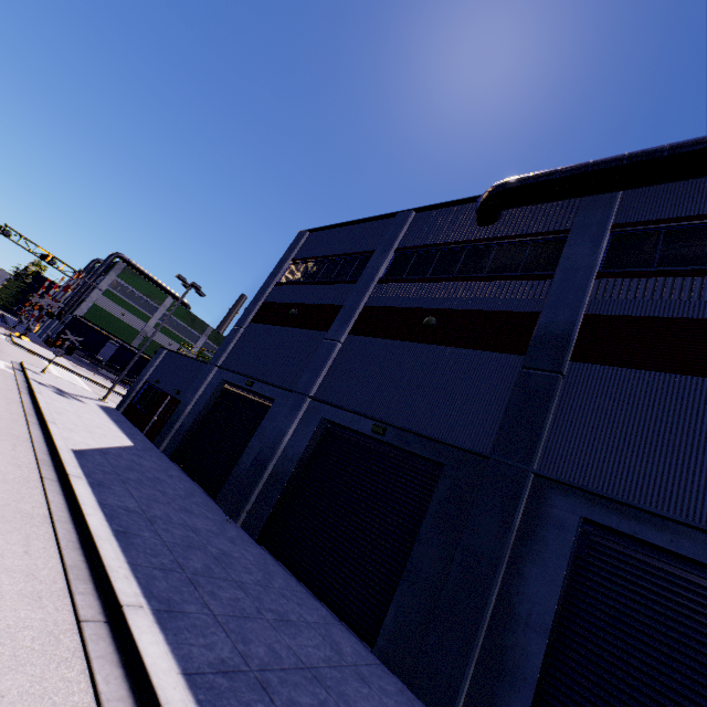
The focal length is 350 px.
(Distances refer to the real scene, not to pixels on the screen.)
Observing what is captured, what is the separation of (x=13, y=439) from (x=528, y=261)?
15915 millimetres

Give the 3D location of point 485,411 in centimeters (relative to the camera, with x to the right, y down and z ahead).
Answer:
(350, 154, 938)

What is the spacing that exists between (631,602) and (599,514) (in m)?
1.44

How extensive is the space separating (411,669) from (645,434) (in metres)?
6.78

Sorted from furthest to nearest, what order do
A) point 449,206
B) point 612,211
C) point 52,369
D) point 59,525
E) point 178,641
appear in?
point 52,369
point 449,206
point 612,211
point 59,525
point 178,641

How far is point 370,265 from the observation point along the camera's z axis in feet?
52.2

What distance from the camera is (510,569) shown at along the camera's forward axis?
722 cm

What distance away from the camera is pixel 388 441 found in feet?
34.6

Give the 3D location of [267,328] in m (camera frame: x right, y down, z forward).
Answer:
(-4.46, -1.30, 18.42)

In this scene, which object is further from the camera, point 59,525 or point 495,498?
point 495,498

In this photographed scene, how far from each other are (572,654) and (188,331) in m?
62.6

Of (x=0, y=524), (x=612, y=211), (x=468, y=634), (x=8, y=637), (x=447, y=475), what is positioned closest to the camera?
(x=8, y=637)

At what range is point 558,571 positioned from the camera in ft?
22.3

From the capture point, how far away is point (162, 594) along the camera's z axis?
5633mm

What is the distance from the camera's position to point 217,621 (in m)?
5.71

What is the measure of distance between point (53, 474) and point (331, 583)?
24.4ft

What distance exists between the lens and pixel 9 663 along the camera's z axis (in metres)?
3.59

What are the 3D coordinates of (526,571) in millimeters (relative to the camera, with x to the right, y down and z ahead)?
(3456, 4361, 7066)

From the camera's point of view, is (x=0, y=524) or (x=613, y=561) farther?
(x=613, y=561)

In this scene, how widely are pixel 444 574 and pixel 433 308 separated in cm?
806

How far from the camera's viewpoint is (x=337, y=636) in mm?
7516

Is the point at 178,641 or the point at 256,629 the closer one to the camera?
the point at 178,641

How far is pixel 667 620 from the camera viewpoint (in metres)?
5.95
